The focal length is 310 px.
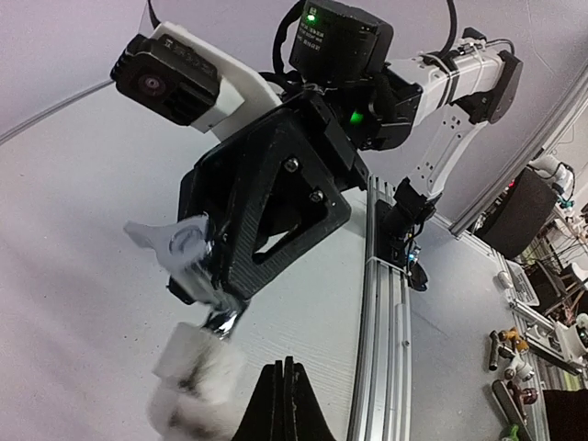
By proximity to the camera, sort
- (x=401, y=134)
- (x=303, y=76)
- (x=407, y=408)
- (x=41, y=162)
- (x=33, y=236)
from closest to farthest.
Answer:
(x=303, y=76)
(x=401, y=134)
(x=33, y=236)
(x=407, y=408)
(x=41, y=162)

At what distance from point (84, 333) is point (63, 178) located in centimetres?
26.4

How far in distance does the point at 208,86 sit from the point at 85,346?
31.3 cm

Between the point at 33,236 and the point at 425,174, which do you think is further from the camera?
the point at 425,174

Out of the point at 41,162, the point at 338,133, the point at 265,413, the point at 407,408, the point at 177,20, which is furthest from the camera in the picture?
the point at 177,20

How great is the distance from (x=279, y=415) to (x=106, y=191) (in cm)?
47.7

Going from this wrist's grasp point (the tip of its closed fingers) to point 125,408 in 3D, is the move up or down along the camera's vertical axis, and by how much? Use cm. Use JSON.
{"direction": "down", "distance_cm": 15.3}

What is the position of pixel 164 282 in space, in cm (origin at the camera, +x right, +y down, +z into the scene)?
(-16.0, 8.9, 38.6)

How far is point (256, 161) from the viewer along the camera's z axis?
14.2 centimetres

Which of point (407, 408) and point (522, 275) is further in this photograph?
point (522, 275)

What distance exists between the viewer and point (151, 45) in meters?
0.125

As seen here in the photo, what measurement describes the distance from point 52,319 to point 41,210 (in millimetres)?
173

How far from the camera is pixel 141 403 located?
0.269 m

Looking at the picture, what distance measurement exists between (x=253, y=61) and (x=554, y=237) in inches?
157.22

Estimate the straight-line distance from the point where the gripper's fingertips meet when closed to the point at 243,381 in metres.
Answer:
0.292

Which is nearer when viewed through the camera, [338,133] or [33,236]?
[338,133]

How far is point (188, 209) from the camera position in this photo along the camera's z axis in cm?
17.2

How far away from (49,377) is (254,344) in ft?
0.845

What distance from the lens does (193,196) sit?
17.7 cm

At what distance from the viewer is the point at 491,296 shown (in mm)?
699

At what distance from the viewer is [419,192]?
564 mm

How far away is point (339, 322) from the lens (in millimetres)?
463

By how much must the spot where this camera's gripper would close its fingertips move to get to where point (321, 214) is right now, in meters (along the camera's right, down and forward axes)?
(0.018, -0.052, 0.068)

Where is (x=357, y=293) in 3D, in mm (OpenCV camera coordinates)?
(125, 137, 525)

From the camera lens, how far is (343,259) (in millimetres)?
572

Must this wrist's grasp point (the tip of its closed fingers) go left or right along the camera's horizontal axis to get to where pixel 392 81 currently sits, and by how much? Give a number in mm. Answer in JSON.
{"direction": "right", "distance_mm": 99}

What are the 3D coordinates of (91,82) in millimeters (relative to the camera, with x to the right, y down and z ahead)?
(-481, -328, 622)
